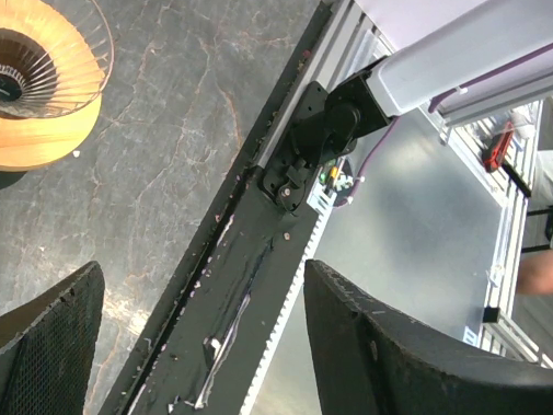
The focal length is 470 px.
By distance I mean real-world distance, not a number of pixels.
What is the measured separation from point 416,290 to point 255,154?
0.341 metres

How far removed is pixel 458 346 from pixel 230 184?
481 mm

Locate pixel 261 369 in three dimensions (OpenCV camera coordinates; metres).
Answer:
(-0.019, 0.181, 0.529)

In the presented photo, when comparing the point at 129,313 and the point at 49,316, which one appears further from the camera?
the point at 129,313

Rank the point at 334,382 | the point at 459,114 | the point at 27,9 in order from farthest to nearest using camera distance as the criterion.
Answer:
the point at 459,114 > the point at 27,9 > the point at 334,382

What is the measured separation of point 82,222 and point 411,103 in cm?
34.7

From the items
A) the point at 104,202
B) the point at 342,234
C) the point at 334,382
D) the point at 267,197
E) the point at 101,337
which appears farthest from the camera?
the point at 342,234

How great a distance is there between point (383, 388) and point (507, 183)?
103.6cm

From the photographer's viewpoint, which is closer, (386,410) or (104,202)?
(386,410)

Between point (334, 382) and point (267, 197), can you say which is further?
point (267, 197)

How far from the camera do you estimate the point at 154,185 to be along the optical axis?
1.602 ft

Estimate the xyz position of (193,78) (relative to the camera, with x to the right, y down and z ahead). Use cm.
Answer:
(-9.9, -15.3, 55.1)

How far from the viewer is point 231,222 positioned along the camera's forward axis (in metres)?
0.544

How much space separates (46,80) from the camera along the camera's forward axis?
0.955 ft

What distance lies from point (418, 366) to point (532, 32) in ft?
1.344

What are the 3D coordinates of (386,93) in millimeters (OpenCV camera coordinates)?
(110, -117, 507)

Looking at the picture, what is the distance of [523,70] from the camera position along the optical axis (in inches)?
29.58

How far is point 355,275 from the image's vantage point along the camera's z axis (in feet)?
2.177

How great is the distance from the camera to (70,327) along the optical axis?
0.340 ft

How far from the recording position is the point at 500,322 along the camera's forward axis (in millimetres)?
839

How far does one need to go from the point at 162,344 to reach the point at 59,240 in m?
0.145

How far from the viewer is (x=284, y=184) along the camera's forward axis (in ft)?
1.961

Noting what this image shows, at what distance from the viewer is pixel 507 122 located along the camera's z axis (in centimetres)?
104.6
